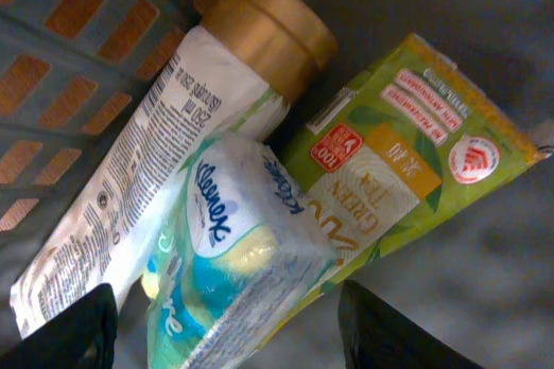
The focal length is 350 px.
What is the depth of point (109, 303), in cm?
9.3
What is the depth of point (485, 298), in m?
0.138
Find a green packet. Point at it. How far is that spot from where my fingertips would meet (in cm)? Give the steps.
Where the fingertips would meet: at (227, 301), depth ≈ 9.5 cm
Green packet: at (412, 146), depth ≈ 10.0 cm
Ahead = object depth - fingertip depth = 10.0 - 9.5 = 0.5 cm
Right of the fingertips ≈ 5.4 cm
Down from the fingertips ≈ -4.3 cm
Total distance = sqrt(ahead^2 + right^2 + down^2) = sqrt(0.5^2 + 5.4^2 + (-4.3)^2) = 6.9 cm
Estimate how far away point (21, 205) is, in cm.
16.4
